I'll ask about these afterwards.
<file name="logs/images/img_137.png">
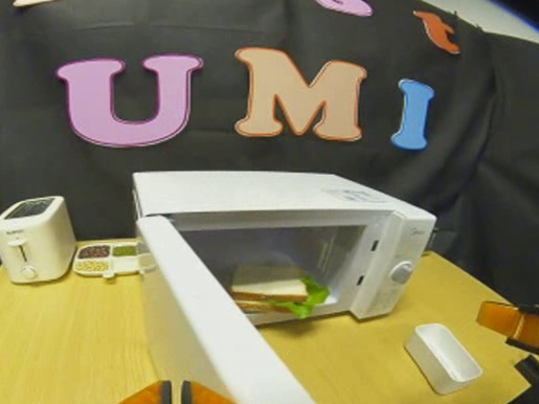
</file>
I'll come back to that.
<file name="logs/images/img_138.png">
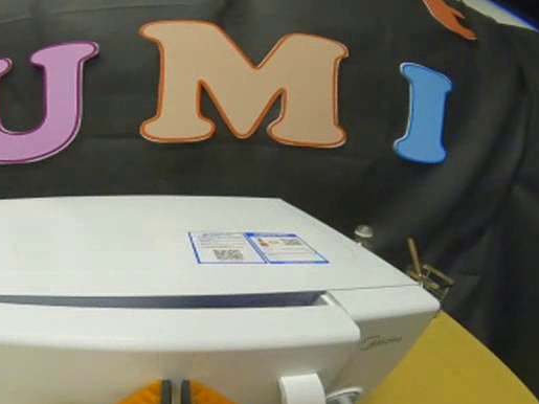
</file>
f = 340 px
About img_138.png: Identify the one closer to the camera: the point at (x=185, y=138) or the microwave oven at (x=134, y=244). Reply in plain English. Looking at the point at (x=185, y=138) and the microwave oven at (x=134, y=244), the camera sits closer to the microwave oven at (x=134, y=244).
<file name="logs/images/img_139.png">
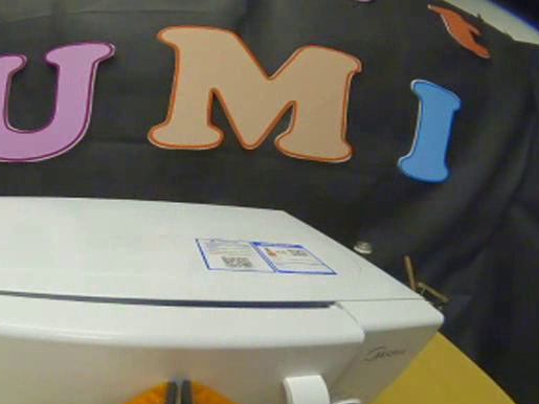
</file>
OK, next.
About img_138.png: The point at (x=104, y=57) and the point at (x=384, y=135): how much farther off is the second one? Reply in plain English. The depth of the point at (x=384, y=135) minus the depth of the point at (x=104, y=57) comes out to 6.7 inches.
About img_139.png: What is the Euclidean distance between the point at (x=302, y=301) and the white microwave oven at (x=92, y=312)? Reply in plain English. From the point at (x=302, y=301) to the white microwave oven at (x=92, y=312) it is 4.3 inches.
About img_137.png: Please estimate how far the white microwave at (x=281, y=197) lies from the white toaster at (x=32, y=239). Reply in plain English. Taking depth into account, the white microwave at (x=281, y=197) and the white toaster at (x=32, y=239) are 16.8 inches apart.
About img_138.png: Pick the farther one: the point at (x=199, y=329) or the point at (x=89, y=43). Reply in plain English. Of the point at (x=199, y=329) and the point at (x=89, y=43), the one farther from the camera is the point at (x=89, y=43).
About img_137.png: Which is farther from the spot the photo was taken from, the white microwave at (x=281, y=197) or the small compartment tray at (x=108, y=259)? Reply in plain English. Of the white microwave at (x=281, y=197) and the small compartment tray at (x=108, y=259), the more distant from the viewpoint is the small compartment tray.
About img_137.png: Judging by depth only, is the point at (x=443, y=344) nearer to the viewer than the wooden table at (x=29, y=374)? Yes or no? no
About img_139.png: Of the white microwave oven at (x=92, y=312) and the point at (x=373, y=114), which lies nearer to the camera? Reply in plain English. For the white microwave oven at (x=92, y=312) versus the point at (x=373, y=114), closer to the camera is the white microwave oven at (x=92, y=312).
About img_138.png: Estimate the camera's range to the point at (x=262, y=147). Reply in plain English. The camera is separated from the point at (x=262, y=147) by 22.1 inches.
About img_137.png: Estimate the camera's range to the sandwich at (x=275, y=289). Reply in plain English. From where the picture was taken, the sandwich at (x=275, y=289) is about 18.2 inches away.
